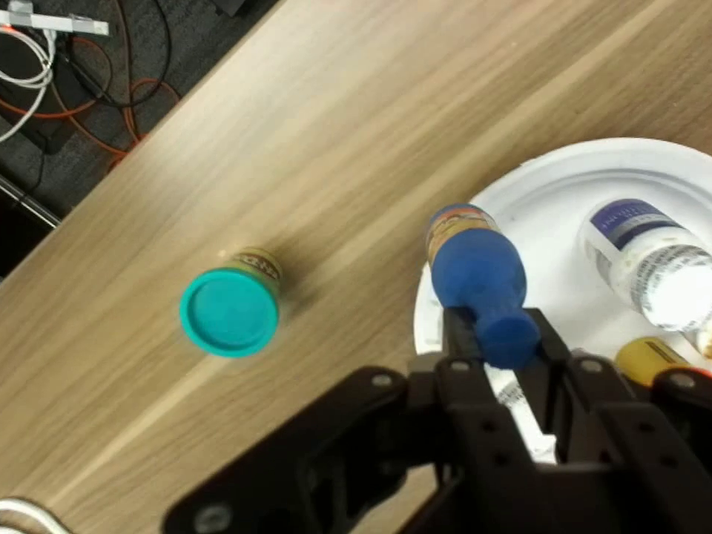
1. If the robot picked up the teal lid, which horizontal direction would it need to carry it to reach the white bottle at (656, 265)?
right
2. Is the teal lid less than 10 centimetres wide? (yes/no)
yes
